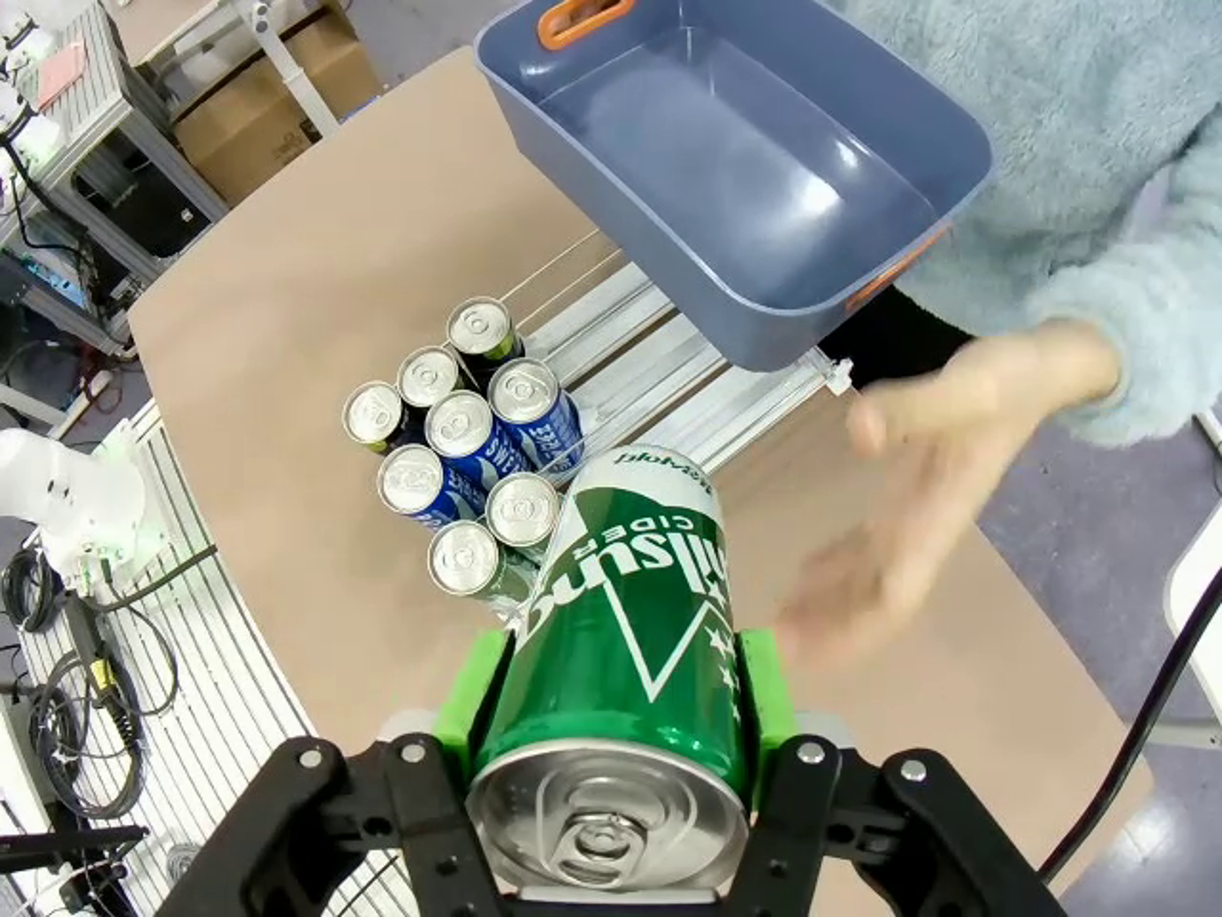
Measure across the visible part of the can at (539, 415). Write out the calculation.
True size ~ 5.0 cm
Edge pixels: (513, 435), (568, 394)
Size in the image = sqrt((568 - 513)**2 + (435 - 394)**2) = 69 px
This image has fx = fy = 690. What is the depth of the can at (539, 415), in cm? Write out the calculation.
Distance from the camera = focal length * true size / size in the image = 690 * 5.0 / 69 = 50.0 cm
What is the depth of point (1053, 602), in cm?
136.9
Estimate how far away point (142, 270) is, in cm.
156.4
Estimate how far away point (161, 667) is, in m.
0.760
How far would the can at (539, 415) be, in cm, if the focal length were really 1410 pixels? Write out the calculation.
Distance from the camera = focal length * true size / size in the image = 1410 * 5.0 / 69 = 102.2 cm
